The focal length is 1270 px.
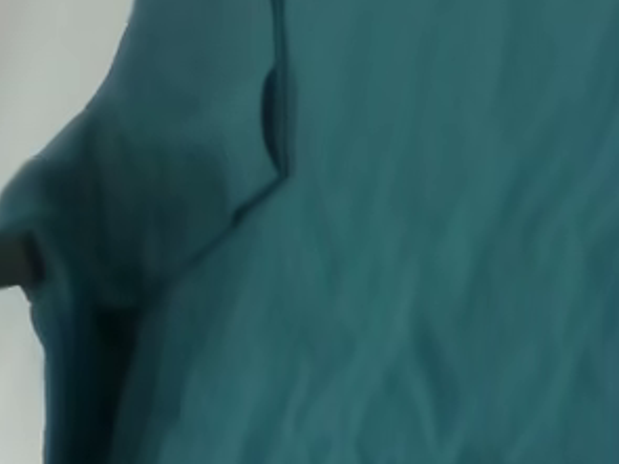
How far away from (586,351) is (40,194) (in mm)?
275

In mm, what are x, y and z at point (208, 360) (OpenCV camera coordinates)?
(-36, 45, 449)

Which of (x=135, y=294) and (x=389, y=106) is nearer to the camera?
(x=389, y=106)

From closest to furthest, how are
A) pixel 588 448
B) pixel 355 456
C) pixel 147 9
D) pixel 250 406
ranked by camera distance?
1. pixel 588 448
2. pixel 355 456
3. pixel 250 406
4. pixel 147 9

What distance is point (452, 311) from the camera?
342 mm

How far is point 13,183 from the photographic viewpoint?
0.512 metres

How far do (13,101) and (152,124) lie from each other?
0.753ft

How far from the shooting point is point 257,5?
19.41 inches

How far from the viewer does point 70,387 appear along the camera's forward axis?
498 mm

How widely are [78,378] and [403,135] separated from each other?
0.187 meters

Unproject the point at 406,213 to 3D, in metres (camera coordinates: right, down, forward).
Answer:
(0.029, -0.006, 0.375)

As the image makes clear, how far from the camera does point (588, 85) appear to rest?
0.324 metres

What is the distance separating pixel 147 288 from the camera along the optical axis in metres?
0.504

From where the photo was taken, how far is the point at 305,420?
0.385m

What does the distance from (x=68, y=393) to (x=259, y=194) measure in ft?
0.383

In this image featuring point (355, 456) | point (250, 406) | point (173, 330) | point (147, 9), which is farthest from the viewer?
point (147, 9)

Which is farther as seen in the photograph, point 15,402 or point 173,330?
point 15,402

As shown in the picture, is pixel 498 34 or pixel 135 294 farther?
pixel 135 294

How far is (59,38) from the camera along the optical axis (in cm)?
69.9

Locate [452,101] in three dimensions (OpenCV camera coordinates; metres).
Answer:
(0.042, -0.038, 0.372)

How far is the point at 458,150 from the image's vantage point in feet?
1.191

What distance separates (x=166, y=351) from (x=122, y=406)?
3.6cm

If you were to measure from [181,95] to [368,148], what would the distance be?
0.142 metres
